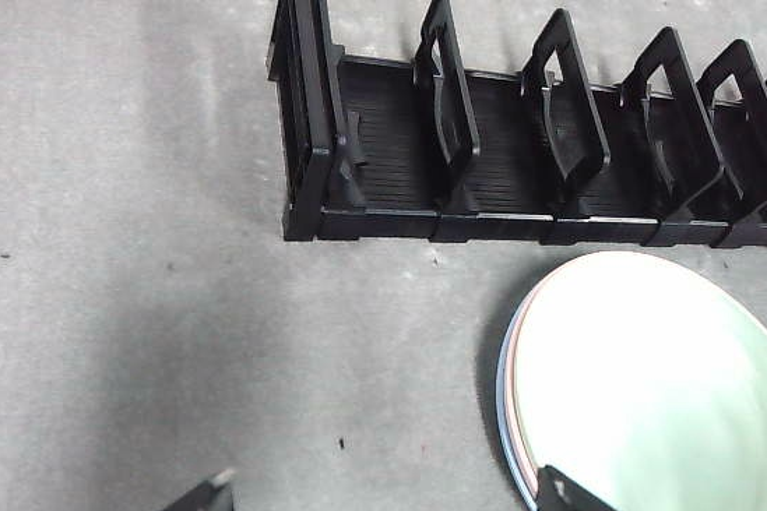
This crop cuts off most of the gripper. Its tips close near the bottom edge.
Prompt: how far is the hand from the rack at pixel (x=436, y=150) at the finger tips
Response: It measures 29.4 cm.

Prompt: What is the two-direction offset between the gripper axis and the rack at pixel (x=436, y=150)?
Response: Go 2.9 cm to the right and 4.2 cm up.

